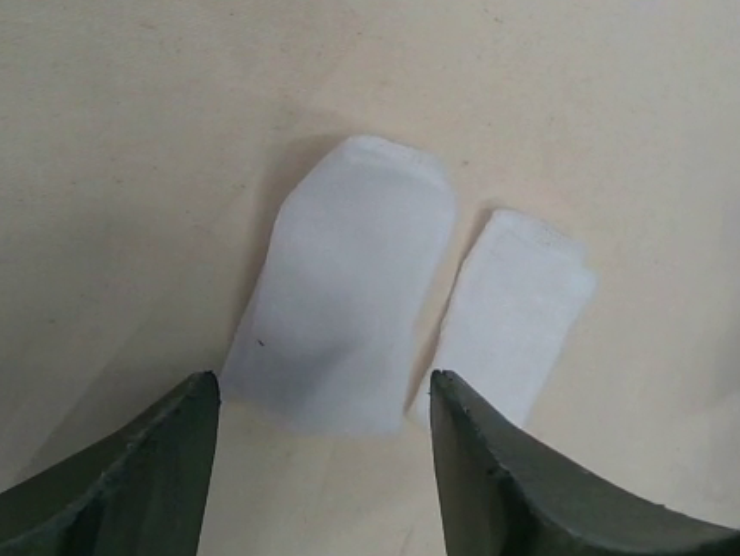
1. Along the viewing direction, how far away is the point at [57, 412]? Give it in centimeters.
About 13.7cm.
2. Estimate the distance that separates the point at [732, 166] and the point at [281, 293]. Give it in centimeters.
About 18.8cm.
3. So how far is the point at [651, 105] from the point at [74, 12]? Give it in centimeters.
About 17.5cm.
4. Guess how far the point at [651, 105] is from the lens. Give it in centimeters.
About 21.8cm.
5. Camera distance of the point at [281, 293]? Give it in centimeters.
About 15.8cm.
6. Which is closer to the camera if you compare the point at [493, 453] and the point at [732, 166]?
The point at [493, 453].
7. How far off is the point at [57, 412] from the point at [455, 193]? Give it in centimeters.
About 11.0cm.
8. Compare the depth of the point at [455, 193] and the point at [74, 12]. Which is farther?
The point at [455, 193].
